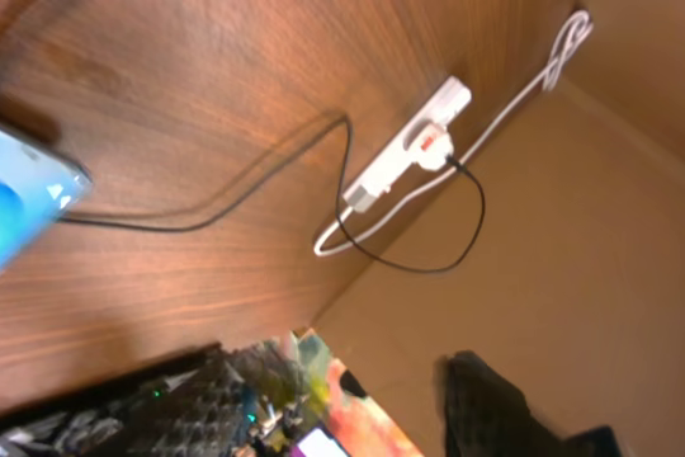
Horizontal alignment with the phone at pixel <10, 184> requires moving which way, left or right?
left
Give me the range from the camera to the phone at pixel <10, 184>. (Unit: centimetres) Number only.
20
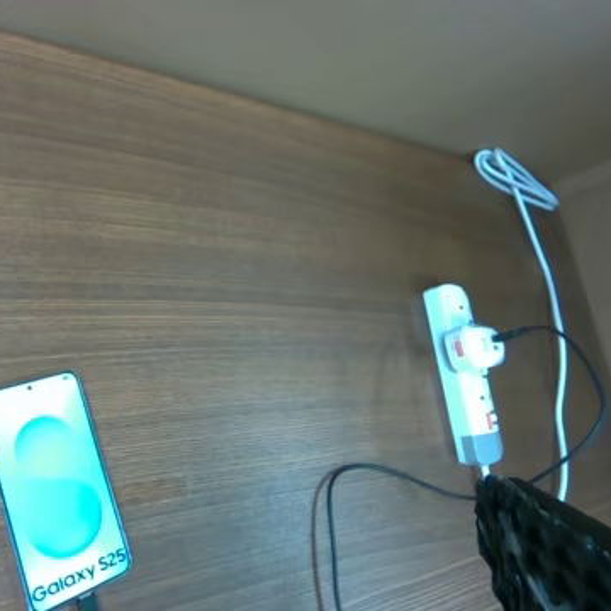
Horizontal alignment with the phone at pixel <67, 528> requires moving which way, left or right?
left
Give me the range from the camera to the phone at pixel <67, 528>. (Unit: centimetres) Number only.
36
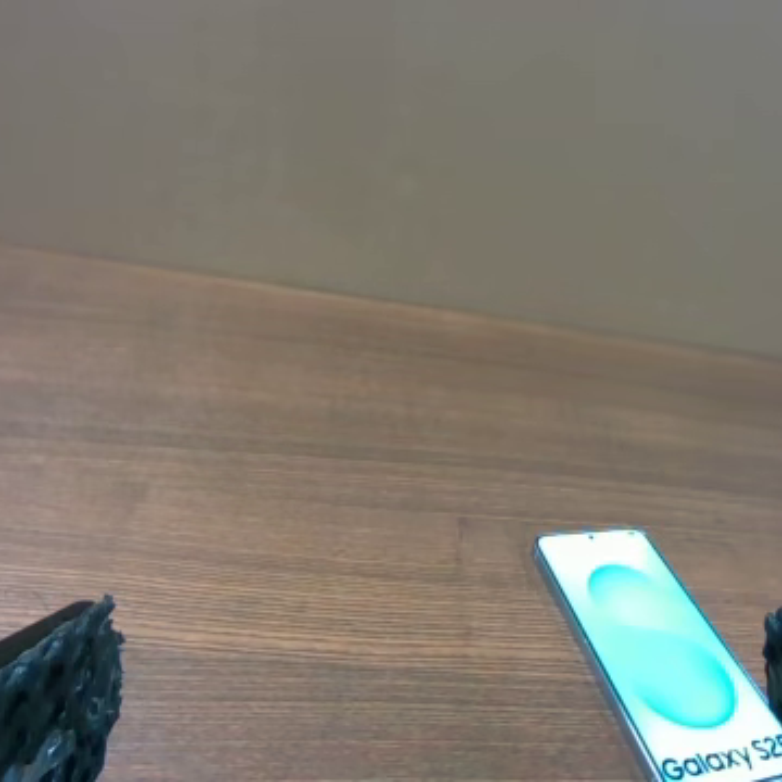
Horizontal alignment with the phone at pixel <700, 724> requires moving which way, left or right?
right
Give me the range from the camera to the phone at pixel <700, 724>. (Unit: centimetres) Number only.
29
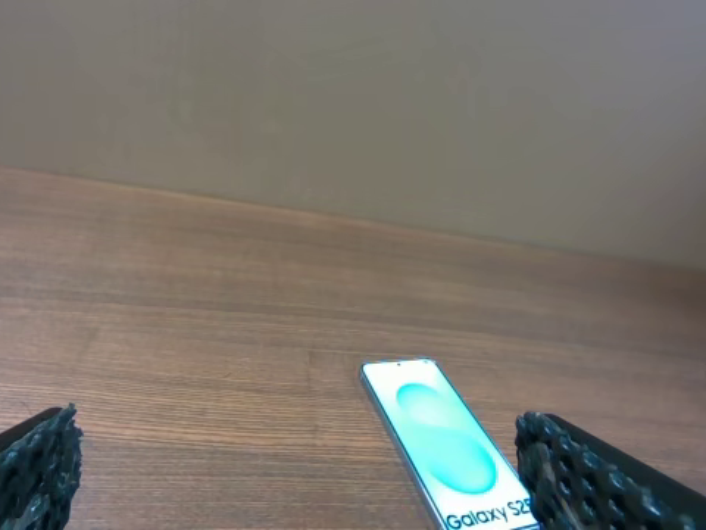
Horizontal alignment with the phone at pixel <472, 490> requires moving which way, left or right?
right
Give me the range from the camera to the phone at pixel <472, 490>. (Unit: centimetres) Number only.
29
